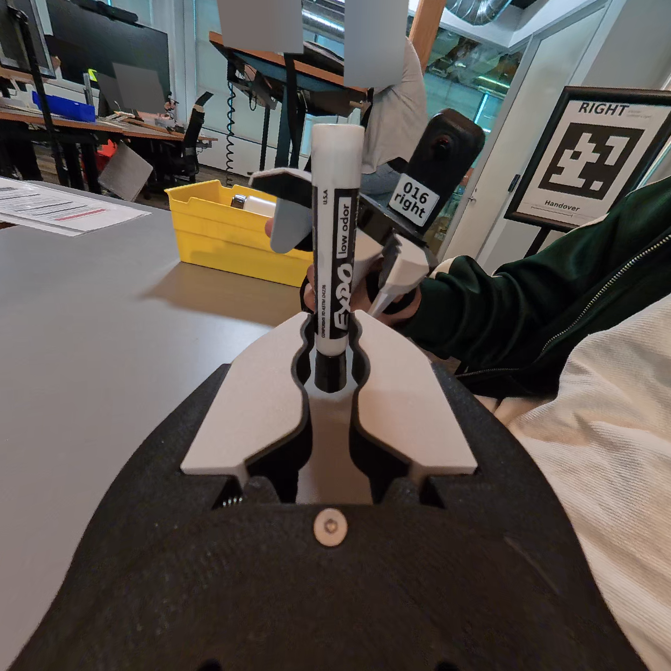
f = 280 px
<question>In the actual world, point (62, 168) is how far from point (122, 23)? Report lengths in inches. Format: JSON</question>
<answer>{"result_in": 201.0}</answer>
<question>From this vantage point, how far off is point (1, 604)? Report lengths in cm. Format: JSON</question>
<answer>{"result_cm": 12.1}</answer>
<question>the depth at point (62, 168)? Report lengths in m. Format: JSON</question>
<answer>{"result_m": 1.229}</answer>
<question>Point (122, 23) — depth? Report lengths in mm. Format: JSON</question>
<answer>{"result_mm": 4076}</answer>
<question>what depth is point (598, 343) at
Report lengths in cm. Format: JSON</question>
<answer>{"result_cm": 27.8}</answer>
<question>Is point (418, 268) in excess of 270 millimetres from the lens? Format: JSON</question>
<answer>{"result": false}</answer>
